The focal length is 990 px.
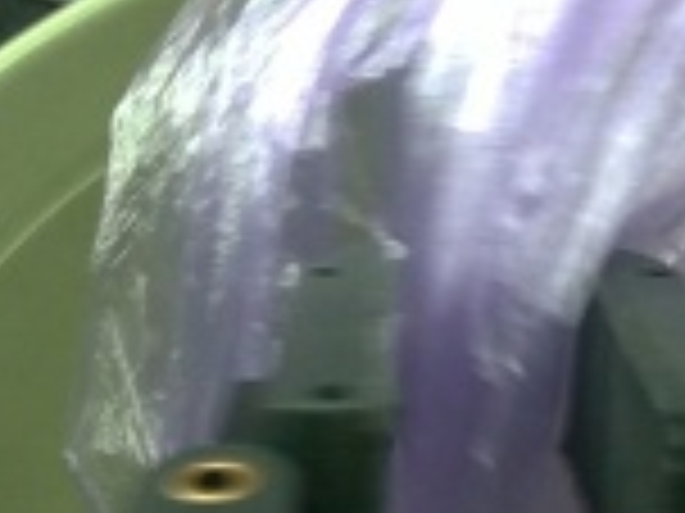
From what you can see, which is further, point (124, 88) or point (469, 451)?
point (124, 88)

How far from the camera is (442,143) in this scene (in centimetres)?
11.4

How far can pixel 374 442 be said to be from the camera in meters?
0.08

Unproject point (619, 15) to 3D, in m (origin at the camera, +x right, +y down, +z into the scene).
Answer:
(0.033, -0.029, 0.117)

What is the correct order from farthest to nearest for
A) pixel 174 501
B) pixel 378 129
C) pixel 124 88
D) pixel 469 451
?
pixel 124 88 > pixel 378 129 > pixel 469 451 > pixel 174 501

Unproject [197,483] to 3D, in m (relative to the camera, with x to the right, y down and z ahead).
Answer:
(-0.011, 0.017, 0.073)

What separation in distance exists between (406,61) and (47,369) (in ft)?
0.39

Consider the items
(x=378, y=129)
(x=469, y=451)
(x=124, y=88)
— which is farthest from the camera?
(x=124, y=88)

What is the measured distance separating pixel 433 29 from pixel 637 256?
4.4 cm

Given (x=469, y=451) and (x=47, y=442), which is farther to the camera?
(x=47, y=442)

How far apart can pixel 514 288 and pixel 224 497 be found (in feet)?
0.14

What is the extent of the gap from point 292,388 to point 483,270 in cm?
2.9

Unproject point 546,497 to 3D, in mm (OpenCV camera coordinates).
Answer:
(22, 26, 103)

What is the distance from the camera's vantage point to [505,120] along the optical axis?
112 millimetres

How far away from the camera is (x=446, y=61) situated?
122mm

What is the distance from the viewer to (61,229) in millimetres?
208

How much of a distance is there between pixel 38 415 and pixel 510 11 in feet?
0.44

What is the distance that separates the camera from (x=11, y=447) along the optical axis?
0.660ft

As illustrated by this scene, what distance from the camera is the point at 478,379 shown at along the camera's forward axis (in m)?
0.10

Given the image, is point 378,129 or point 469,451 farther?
point 378,129

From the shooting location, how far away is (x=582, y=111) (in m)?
0.11

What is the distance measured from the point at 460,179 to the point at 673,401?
0.136 ft

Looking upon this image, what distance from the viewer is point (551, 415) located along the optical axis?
0.332 feet
